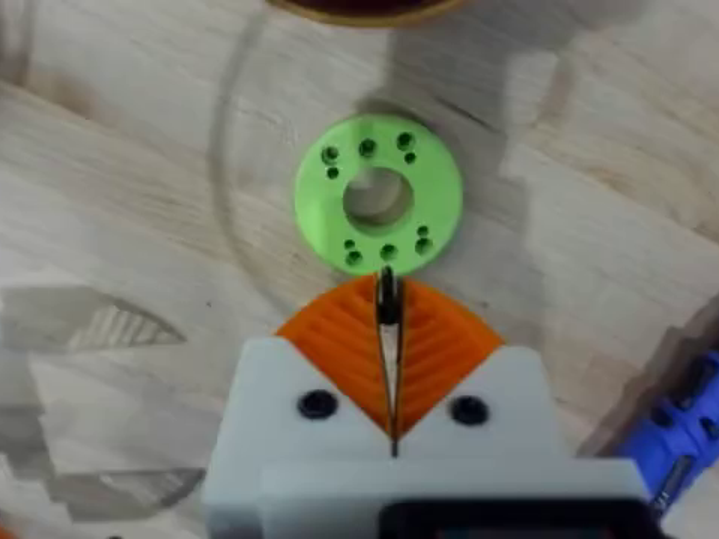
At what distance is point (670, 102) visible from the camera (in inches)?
11.04

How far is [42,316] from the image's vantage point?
1.099 feet

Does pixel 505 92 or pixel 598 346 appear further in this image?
pixel 598 346

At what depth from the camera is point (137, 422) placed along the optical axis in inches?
14.37

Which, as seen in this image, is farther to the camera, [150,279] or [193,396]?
[193,396]

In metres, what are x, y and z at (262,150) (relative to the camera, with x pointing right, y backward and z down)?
(-0.051, -0.293, -0.064)

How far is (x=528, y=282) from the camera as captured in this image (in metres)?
0.322

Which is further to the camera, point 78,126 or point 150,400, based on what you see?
point 150,400

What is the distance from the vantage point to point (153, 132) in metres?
0.290

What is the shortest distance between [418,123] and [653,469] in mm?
251

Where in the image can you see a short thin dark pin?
[385,297]

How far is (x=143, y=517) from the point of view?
0.398 metres

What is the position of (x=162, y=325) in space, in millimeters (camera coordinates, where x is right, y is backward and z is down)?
(-119, -336, 34)

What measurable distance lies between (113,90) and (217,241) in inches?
3.68

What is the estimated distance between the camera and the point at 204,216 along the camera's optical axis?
308mm

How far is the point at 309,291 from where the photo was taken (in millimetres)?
326

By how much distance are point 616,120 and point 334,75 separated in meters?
0.150

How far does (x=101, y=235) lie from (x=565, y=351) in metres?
0.285
